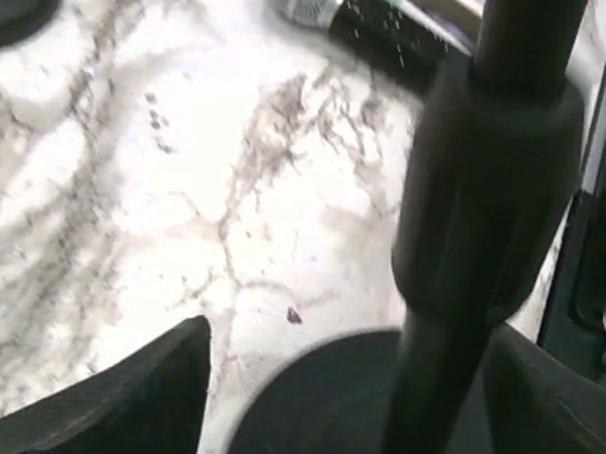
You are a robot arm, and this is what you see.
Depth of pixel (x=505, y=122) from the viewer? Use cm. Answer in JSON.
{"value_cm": 7.5}

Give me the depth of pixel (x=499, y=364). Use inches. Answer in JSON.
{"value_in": 4.9}

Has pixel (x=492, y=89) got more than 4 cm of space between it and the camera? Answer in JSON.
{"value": true}

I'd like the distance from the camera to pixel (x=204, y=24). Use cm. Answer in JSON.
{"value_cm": 41.8}

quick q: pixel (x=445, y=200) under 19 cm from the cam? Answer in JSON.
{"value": true}

